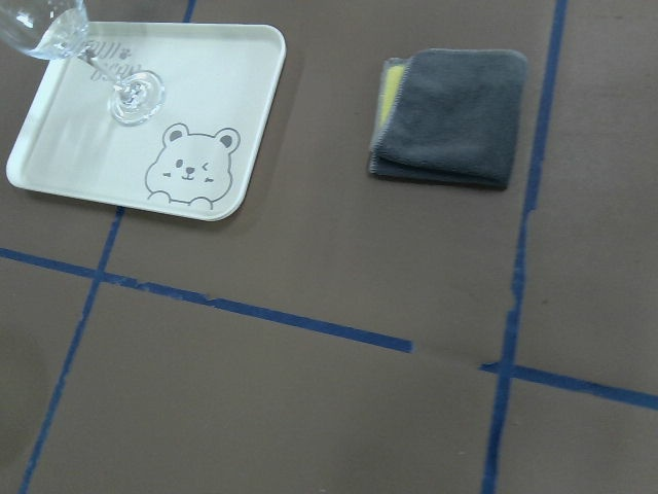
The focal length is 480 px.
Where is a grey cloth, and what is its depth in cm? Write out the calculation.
Pixel: (448, 131)
Edges: (391, 107), (517, 120)
Size in pixels = √((517 - 391)² + (120 - 107)²) = 127 px
Real size ≈ 10.9 cm
Depth = focal length · real size / size in pixels = 480 · 10.9 / 127 = 41.2 cm
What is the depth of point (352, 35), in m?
0.489
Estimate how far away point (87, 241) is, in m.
0.504
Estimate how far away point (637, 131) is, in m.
0.387
